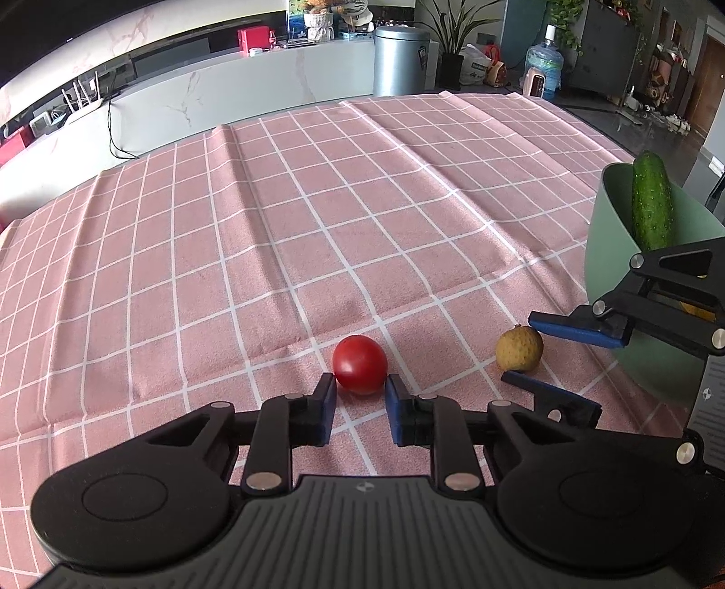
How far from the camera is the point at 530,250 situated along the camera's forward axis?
224mm

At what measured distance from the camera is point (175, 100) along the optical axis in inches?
42.91

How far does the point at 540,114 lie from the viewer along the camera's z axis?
44.9 centimetres

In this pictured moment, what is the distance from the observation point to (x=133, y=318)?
0.19 m

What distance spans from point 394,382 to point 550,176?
309 millimetres

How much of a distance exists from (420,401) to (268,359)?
0.318ft

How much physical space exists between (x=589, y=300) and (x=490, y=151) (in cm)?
22.2

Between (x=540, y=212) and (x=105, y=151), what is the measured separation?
163.1 cm

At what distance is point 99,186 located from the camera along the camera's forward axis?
29.5 cm

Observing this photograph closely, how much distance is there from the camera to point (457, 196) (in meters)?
0.27

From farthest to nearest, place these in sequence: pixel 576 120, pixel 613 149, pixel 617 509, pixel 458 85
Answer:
pixel 458 85 > pixel 576 120 > pixel 613 149 > pixel 617 509

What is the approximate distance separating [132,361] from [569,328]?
24.0 cm

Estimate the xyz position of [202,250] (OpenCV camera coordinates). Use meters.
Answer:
(-0.119, -0.038, 0.228)

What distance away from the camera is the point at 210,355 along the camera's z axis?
0.18 metres

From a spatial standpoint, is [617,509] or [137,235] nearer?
[617,509]

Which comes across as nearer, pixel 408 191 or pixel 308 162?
pixel 408 191

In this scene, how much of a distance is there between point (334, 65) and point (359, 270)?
155.4 centimetres

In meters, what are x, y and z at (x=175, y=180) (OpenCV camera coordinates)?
(-0.192, -0.125, 0.291)

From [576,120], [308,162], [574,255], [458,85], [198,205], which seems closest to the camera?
[574,255]

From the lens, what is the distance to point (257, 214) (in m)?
0.25

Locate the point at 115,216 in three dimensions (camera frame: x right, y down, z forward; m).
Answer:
(-0.245, -0.086, 0.260)

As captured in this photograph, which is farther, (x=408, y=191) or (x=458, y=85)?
(x=458, y=85)

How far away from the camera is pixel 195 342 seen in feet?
0.59
